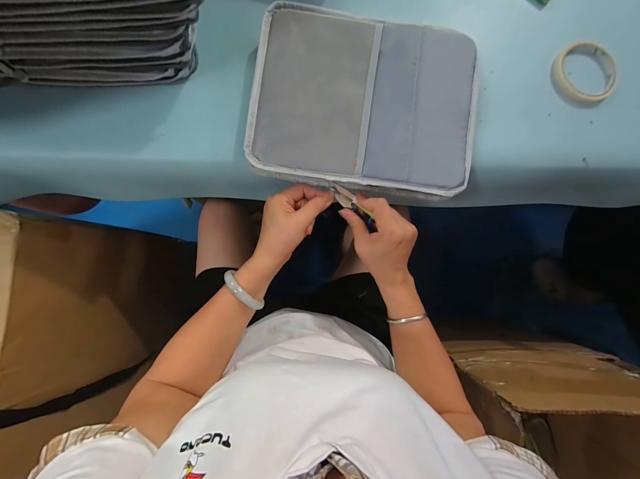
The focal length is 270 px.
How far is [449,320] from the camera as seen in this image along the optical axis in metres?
1.190

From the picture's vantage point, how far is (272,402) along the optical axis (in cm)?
22.5

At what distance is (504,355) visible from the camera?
577 mm

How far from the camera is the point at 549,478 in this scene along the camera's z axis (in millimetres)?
247

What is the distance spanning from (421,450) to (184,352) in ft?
0.876

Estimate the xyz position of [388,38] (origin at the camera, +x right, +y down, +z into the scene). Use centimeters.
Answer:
(8.7, -25.9, 35.2)

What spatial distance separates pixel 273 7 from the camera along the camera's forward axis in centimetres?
34.8

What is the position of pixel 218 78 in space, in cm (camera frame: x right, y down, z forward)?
(-13.8, -21.9, 37.2)

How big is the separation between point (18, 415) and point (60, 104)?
43.3 centimetres

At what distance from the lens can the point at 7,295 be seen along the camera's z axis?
375 mm

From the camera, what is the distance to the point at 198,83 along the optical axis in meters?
0.369

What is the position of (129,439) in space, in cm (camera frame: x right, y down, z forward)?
(-14.5, 15.3, 21.0)

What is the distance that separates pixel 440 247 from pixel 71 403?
123.1cm

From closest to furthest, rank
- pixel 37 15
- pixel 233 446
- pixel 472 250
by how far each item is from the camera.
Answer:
pixel 233 446 < pixel 37 15 < pixel 472 250

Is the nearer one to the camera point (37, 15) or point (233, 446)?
point (233, 446)

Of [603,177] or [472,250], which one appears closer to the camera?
[603,177]

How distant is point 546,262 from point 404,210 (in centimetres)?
74.5

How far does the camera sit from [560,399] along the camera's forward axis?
42.6 cm

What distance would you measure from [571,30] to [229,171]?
528 mm

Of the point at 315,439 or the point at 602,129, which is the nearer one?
the point at 315,439

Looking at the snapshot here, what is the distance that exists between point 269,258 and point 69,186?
14.28 inches

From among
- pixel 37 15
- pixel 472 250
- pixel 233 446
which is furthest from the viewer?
pixel 472 250

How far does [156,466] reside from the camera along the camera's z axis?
185 millimetres
